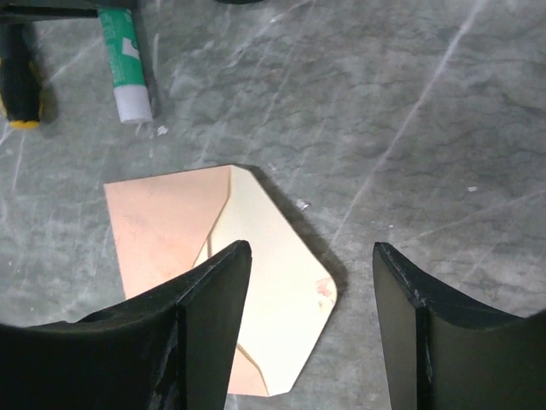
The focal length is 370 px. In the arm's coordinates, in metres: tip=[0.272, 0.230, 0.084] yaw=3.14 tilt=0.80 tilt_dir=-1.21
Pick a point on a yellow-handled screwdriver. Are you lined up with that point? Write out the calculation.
Yellow-handled screwdriver: at (19, 89)
Spot straight below the gripper: (360, 219)
Error right in the picture: about -0.245 m
Error up in the picture: about 0.086 m
Picture right, in the arm's axes = (cos(yaw), sin(yaw)) = (cos(3.14), sin(3.14)) = (-1.000, 0.002)
Picture up, in the arm's axes = (-sin(yaw), cos(yaw)) = (-0.002, -1.000)
Move = error right * picture right + error up * picture up = -0.245 * (-1.000, 0.002) + 0.086 * (-0.002, -1.000) = (0.245, -0.086) m
Target = tip + move = (0.272, 0.230) + (0.245, -0.086) = (0.517, 0.144) m
Length of the move = sqrt(0.245^2 + (-0.086)^2) = 0.260 m
Lined up (within 0.02 m)? 0.260 >= 0.02, so no
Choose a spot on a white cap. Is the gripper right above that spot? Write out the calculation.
White cap: at (131, 94)
Spot straight below the gripper: (360, 219)
Error right in the picture: about -0.144 m
Error up in the picture: about 0.077 m
Picture right, in the arm's axes = (cos(yaw), sin(yaw)) = (cos(3.14), sin(3.14)) = (-1.000, 0.002)
Picture up, in the arm's axes = (-sin(yaw), cos(yaw)) = (-0.002, -1.000)
Move = error right * picture right + error up * picture up = -0.144 * (-1.000, 0.002) + 0.077 * (-0.002, -1.000) = (0.144, -0.077) m
Target = tip + move = (0.272, 0.230) + (0.144, -0.077) = (0.416, 0.153) m
Length of the move = sqrt(0.144^2 + (-0.077)^2) = 0.163 m
Lined up (within 0.02 m)? 0.163 >= 0.02, so no
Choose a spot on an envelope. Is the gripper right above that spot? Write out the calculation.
Envelope: at (182, 213)
Spot straight below the gripper: (360, 219)
Error right in the picture: about -0.125 m
Error up in the picture: about -0.002 m
Picture right, in the arm's axes = (cos(yaw), sin(yaw)) = (cos(3.14), sin(3.14)) = (-1.000, 0.002)
Picture up, in the arm's axes = (-sin(yaw), cos(yaw)) = (-0.002, -1.000)
Move = error right * picture right + error up * picture up = -0.125 * (-1.000, 0.002) + (-0.002) * (-0.002, -1.000) = (0.125, 0.002) m
Target = tip + move = (0.272, 0.230) + (0.125, 0.002) = (0.397, 0.232) m
Length of the move = sqrt(0.125^2 + 0.002^2) = 0.125 m
Lined up (within 0.02 m)? 0.125 >= 0.02, so no
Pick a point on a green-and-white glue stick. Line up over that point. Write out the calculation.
Green-and-white glue stick: at (116, 19)
Spot straight below the gripper: (360, 219)
Error right in the picture: about -0.151 m
Error up in the picture: about 0.123 m
Picture right, in the arm's axes = (cos(yaw), sin(yaw)) = (cos(3.14), sin(3.14)) = (-1.000, 0.002)
Picture up, in the arm's axes = (-sin(yaw), cos(yaw)) = (-0.002, -1.000)
Move = error right * picture right + error up * picture up = -0.151 * (-1.000, 0.002) + 0.123 * (-0.002, -1.000) = (0.151, -0.123) m
Target = tip + move = (0.272, 0.230) + (0.151, -0.123) = (0.423, 0.107) m
Length of the move = sqrt(0.151^2 + (-0.123)^2) = 0.195 m
Lined up already (within 0.02 m)? 0.195 >= 0.02, so no
